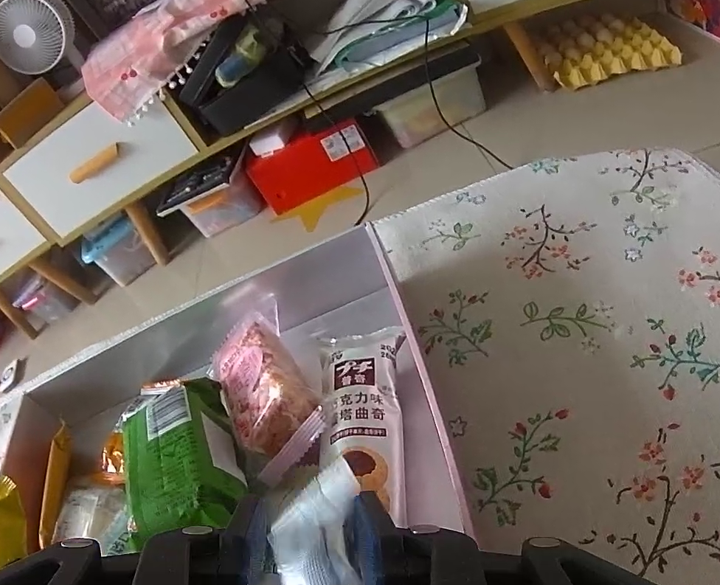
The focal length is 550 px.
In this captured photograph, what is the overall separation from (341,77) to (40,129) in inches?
22.24

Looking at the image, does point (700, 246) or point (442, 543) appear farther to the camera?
point (700, 246)

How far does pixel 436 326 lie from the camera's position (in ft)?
0.894

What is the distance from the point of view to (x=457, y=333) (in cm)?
26.4

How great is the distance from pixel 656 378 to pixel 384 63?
30.62 inches

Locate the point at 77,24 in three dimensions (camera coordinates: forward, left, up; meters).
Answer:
(0.955, 0.569, 0.590)

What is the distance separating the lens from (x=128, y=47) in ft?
2.773

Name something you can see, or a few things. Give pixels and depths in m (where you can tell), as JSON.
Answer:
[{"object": "pink pack", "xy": [263, 389], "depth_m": 0.232}, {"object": "silver packet", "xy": [319, 566], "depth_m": 0.113}, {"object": "box", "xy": [429, 396]}, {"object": "white cookie pack", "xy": [367, 411], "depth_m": 0.217}]

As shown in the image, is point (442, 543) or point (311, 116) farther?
point (311, 116)

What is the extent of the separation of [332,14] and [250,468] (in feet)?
3.006

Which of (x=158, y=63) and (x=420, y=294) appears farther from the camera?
(x=158, y=63)

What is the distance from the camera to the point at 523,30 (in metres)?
0.912

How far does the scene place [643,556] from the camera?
0.158 meters

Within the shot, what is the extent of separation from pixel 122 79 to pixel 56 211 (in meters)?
0.319

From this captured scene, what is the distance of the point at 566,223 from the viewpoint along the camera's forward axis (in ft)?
0.936

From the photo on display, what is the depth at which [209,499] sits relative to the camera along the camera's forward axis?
0.610ft

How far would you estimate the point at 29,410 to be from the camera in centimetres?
30.3

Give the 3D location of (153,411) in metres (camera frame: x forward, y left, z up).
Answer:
(0.231, 0.093, -0.052)
